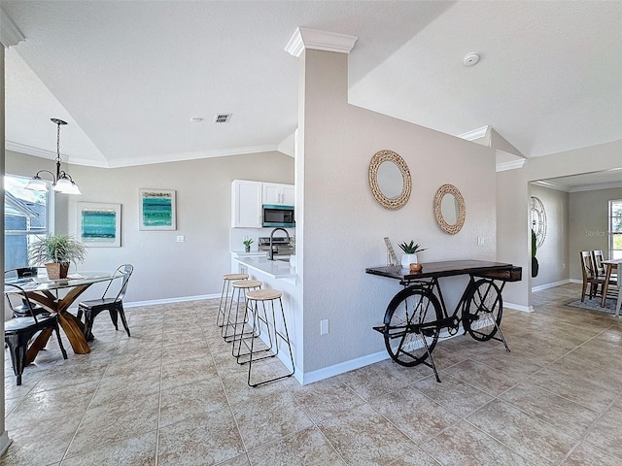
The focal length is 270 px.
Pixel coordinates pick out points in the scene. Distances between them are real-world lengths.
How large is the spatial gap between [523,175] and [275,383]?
503 centimetres

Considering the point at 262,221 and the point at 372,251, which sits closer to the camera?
the point at 372,251

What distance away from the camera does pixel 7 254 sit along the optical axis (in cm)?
352

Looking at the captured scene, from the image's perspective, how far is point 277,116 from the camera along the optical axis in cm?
377

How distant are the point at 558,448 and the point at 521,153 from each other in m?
4.27

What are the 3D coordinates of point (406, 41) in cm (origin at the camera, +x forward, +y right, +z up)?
(254, 91, 183)

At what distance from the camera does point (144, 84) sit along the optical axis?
8.04 ft

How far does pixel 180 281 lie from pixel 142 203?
1512mm

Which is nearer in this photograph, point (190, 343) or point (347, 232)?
point (347, 232)

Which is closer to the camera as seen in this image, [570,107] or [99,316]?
[570,107]

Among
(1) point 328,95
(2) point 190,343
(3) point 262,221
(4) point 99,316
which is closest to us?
(1) point 328,95

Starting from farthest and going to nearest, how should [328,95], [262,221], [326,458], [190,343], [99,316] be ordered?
1. [262,221]
2. [99,316]
3. [190,343]
4. [328,95]
5. [326,458]

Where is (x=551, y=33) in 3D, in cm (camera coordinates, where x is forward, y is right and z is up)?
(249, 225, 187)

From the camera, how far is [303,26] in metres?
2.11

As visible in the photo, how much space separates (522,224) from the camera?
14.7ft

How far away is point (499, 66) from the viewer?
9.46 ft

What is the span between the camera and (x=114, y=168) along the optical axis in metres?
4.45

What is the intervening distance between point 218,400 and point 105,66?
2.77 m

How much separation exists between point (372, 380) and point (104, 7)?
327 centimetres

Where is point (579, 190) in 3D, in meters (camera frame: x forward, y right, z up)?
(6.78, 6.85, 1.08)

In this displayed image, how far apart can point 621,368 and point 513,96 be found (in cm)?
310

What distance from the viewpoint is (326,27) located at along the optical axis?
2.18 metres

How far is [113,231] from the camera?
174 inches
